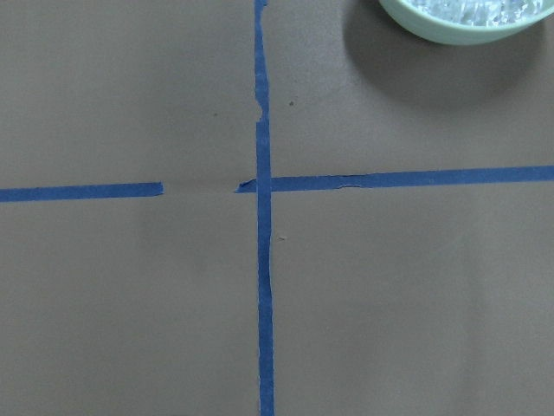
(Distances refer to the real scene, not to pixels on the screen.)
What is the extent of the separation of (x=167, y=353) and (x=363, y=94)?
22.5 cm

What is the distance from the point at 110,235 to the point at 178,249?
51mm

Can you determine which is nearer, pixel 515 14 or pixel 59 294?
pixel 515 14

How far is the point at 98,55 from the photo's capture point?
0.300 metres

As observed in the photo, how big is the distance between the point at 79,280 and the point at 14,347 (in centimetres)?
6.7

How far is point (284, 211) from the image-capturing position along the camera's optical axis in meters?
0.278

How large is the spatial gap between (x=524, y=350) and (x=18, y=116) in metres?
0.391

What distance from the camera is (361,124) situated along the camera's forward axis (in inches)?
10.99

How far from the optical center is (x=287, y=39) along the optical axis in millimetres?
289

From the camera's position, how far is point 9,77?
0.304 m

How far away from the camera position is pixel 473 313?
262 millimetres

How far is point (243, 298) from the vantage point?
0.274m

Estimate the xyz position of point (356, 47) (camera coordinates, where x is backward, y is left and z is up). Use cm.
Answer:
(-28.5, -5.6, 11.3)

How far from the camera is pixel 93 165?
0.958ft

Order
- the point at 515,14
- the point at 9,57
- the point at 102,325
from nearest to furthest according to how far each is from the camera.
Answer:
the point at 515,14 → the point at 102,325 → the point at 9,57

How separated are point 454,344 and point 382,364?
0.049 m

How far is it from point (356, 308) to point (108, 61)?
0.253m

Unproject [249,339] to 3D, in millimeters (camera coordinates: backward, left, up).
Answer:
(-271, 19, -90)

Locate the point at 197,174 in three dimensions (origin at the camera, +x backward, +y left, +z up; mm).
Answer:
(-285, 57, 23)

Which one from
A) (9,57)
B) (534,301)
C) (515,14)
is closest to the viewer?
(515,14)

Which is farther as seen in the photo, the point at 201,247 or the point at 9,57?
the point at 9,57

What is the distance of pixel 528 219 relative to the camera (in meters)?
0.264
